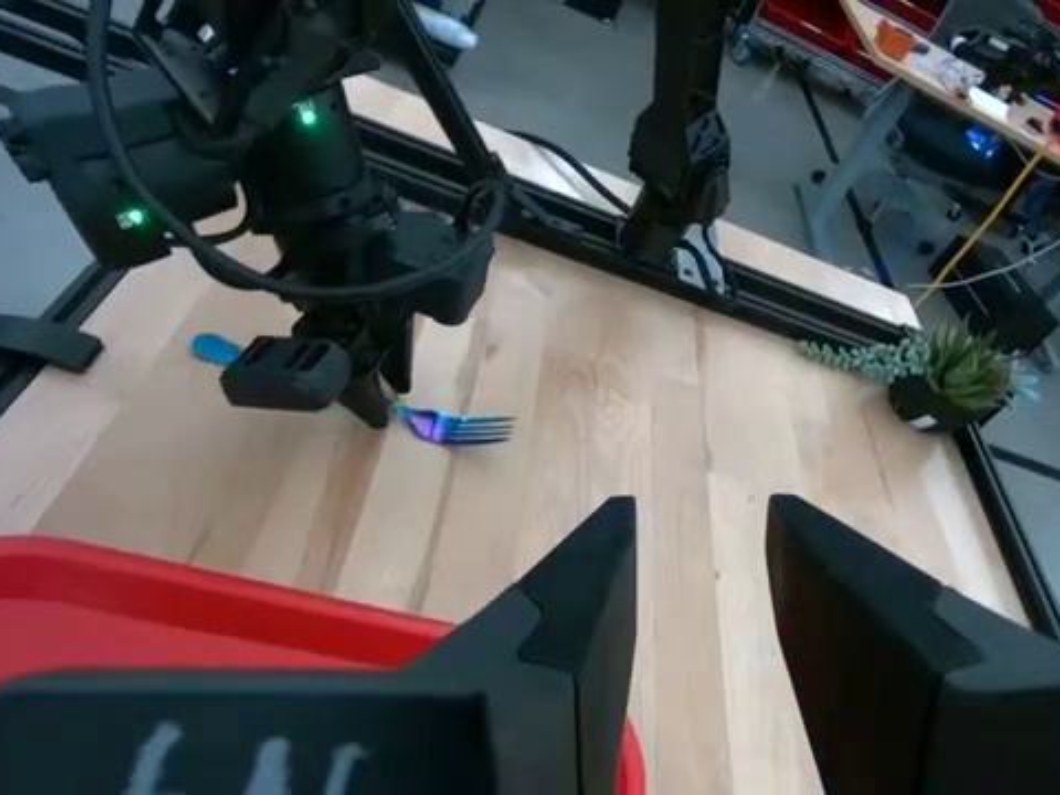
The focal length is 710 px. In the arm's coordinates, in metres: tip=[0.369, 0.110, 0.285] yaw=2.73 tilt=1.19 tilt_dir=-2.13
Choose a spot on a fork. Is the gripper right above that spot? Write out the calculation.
Fork: at (462, 427)
Going straight down, the gripper lands: below the picture
Gap right in the picture ~ -0.025 m
Gap up in the picture ~ 0.265 m
Picture right, in the arm's axes = (cos(yaw), sin(yaw)) = (cos(2.73), sin(2.73)) = (-0.916, 0.400)
Picture up, in the arm's axes = (-sin(yaw), cos(yaw)) = (-0.400, -0.916)
Move = gap right * picture right + gap up * picture up = -0.025 * (-0.916, 0.400) + 0.265 * (-0.400, -0.916) = (-0.083, -0.253) m
New position = tip + move = (0.369, 0.110) + (-0.083, -0.253) = (0.286, -0.143) m
Distance to move = sqrt((-0.083)**2 + (-0.253)**2) = 0.266 m
Lined up (within 0.02 m)? 0.266 >= 0.02, so no
